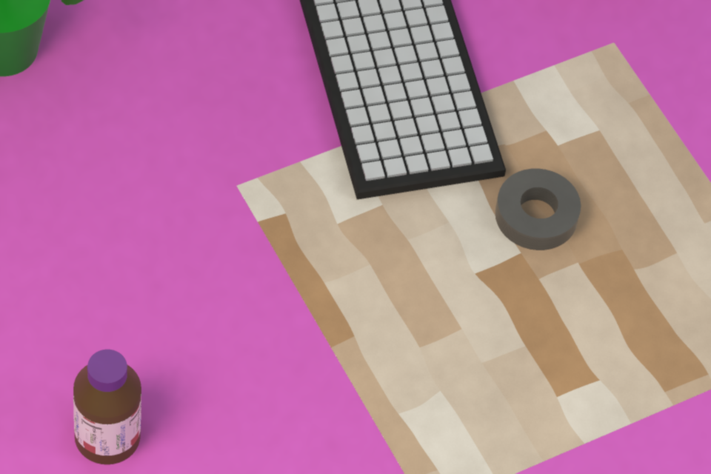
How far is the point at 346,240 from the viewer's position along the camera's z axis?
2.286 m

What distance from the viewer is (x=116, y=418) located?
82.49 inches

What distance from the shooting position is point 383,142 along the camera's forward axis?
2.324 meters

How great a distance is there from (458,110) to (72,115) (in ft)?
1.082

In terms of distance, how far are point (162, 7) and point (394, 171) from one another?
0.269 metres

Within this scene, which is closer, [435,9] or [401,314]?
[401,314]

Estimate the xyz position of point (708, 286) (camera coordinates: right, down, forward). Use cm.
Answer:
(29.5, 4.1, 228.8)

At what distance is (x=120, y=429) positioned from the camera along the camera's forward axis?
6.925 feet

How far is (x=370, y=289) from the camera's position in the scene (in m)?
2.262

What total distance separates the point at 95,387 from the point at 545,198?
0.455 metres

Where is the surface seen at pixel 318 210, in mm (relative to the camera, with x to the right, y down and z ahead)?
(-31, -22, 2301)

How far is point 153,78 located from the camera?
236.4 centimetres

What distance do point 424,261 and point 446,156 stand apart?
0.326 feet

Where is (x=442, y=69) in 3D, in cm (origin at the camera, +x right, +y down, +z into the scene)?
(7.6, -14.6, 237.5)

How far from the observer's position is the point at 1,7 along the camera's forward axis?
2296 mm

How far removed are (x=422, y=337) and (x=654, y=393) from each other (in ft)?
0.637

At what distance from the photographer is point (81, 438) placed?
213.4 centimetres

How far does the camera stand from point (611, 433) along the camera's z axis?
86.74 inches

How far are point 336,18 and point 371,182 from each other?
17.4 centimetres
